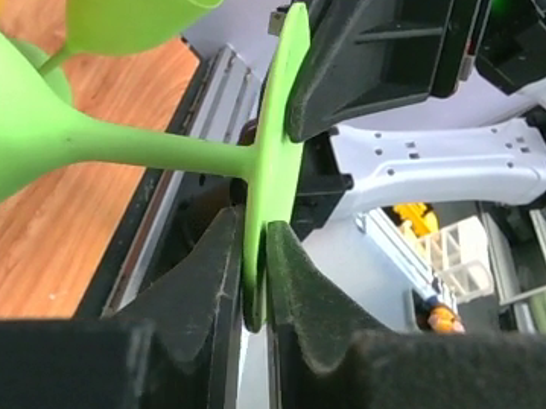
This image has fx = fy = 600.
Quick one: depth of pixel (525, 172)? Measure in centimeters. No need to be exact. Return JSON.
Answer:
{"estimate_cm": 48}
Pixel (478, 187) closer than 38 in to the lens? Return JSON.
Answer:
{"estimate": true}
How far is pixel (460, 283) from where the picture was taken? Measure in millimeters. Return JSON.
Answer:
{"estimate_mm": 2165}
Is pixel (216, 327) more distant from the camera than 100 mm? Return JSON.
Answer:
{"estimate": false}
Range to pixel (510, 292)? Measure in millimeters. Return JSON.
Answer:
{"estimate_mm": 4416}
